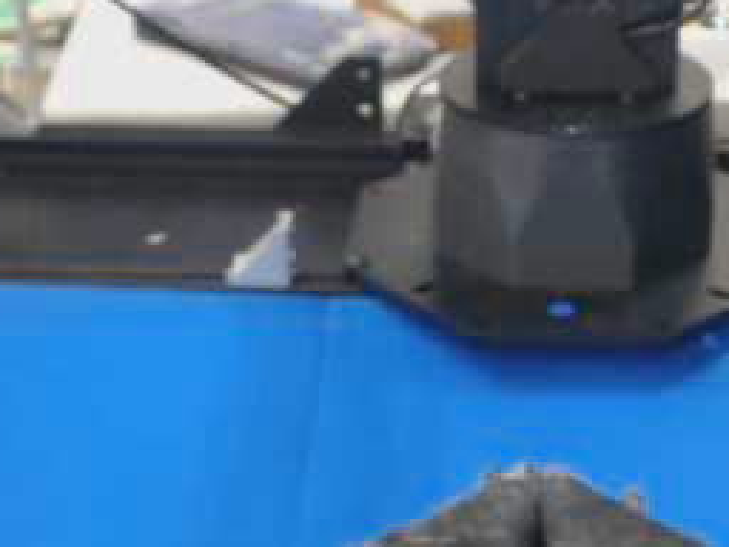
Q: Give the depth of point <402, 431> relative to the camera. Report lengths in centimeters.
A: ~71.8 centimeters
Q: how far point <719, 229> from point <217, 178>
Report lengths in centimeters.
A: ~26.7 centimeters
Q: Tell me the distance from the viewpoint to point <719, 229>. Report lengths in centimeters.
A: ~84.3 centimeters
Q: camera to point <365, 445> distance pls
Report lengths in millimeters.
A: ~710 millimeters
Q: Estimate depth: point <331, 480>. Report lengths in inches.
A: ~27.0 inches
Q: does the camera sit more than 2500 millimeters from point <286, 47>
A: no
